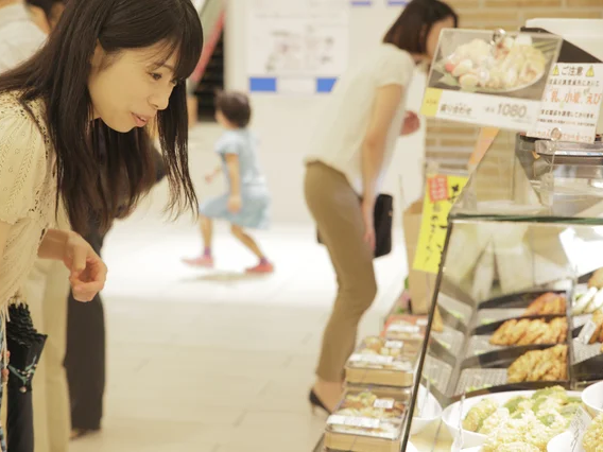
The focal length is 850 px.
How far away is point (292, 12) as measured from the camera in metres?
8.66

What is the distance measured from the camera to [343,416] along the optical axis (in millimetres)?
1974

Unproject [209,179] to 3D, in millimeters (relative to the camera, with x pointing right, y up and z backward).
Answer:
(-779, 392, -7239)

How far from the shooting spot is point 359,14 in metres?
8.49

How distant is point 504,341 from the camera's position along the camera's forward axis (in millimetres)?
2420

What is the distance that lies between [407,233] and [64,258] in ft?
5.38

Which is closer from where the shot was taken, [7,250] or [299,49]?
[7,250]

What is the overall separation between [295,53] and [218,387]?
5047 millimetres

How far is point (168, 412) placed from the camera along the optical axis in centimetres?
404

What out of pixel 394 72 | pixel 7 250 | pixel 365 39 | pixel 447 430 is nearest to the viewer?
pixel 7 250

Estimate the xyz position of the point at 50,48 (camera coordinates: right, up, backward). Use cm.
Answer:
(-44, 31, -151)

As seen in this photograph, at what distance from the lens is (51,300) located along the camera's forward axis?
3.05m

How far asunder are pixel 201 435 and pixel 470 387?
1.94m

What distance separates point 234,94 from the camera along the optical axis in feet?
22.3

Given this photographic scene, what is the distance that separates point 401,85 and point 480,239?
1.11 m

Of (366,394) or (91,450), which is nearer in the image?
(366,394)

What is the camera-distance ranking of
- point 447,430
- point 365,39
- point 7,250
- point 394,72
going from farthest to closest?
point 365,39, point 394,72, point 447,430, point 7,250

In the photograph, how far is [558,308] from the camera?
8.30 ft

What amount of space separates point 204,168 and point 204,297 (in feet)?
10.9

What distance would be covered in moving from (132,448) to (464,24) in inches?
109

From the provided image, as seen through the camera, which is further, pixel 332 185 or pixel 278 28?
pixel 278 28

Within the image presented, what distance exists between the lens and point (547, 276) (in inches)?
106

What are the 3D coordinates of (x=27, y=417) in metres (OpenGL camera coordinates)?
(-0.68, -0.47, -2.10)
